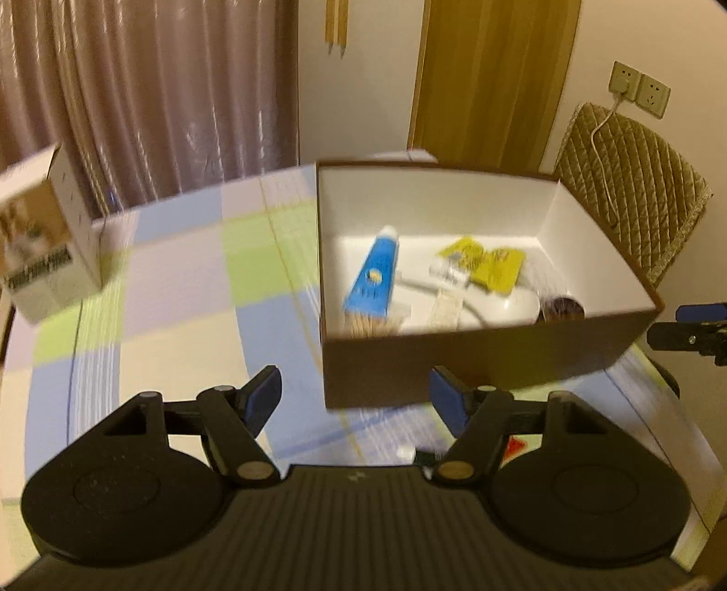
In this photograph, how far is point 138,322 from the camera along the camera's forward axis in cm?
33.7

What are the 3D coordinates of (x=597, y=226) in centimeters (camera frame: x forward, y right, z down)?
(34.7, 29.2, -8.4)

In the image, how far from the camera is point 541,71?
2.104 ft

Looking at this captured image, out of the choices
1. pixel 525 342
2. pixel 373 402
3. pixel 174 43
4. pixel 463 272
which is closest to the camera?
pixel 525 342

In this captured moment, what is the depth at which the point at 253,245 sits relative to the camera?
43.6 centimetres

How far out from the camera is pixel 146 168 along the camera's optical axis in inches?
44.05

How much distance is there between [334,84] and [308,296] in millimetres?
802

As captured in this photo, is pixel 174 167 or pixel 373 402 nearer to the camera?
pixel 373 402

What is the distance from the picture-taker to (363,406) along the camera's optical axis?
0.951ft

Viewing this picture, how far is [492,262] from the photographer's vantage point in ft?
1.33

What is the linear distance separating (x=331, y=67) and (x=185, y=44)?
0.60m

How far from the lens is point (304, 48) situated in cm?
97.2

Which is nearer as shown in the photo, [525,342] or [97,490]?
[97,490]

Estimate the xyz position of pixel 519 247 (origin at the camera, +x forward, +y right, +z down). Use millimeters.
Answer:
(471, 233, -71)

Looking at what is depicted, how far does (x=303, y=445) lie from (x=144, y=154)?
1.34 metres

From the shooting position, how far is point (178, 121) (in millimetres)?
1090

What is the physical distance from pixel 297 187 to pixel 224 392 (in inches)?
19.44

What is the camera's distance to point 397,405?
29.7 cm

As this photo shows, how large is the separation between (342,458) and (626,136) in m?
0.88

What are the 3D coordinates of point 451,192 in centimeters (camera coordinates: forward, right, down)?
(41.5, 11.3, -13.1)

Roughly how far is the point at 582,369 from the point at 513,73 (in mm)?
681

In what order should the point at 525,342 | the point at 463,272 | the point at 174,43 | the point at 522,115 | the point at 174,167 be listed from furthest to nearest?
the point at 174,167 > the point at 174,43 > the point at 522,115 > the point at 463,272 > the point at 525,342

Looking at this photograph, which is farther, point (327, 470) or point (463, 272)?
point (463, 272)
